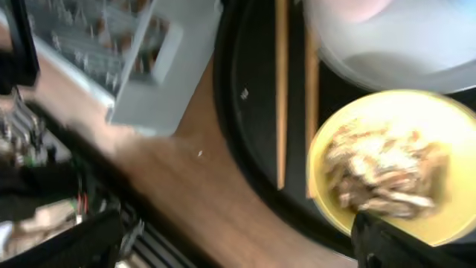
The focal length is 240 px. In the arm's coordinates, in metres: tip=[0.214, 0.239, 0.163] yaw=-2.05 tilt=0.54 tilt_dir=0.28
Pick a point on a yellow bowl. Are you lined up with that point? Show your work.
Yellow bowl: at (320, 185)
Going straight down, the gripper lands at: (298, 160)
Error right in the picture ≈ 0.025 m
Error up in the picture ≈ -0.012 m
Picture right, in the arm's axes = (cos(yaw), sin(yaw)) = (cos(-2.05), sin(-2.05)) = (-0.461, -0.887)
Picture up, in the arm's axes = (-sin(yaw), cos(yaw)) = (0.887, -0.461)
Move = error right × picture right + error up × picture up = 0.025 × (-0.461, -0.887) + (-0.012) × (0.887, -0.461) = (-0.022, -0.017) m
Target = tip + move = (0.214, 0.239) + (-0.022, -0.017) = (0.192, 0.222) m
Length of the move = √((-0.022)² + (-0.017)²) = 0.028 m
Lined up (within 0.02 m)? 0.028 ≥ 0.02, so no
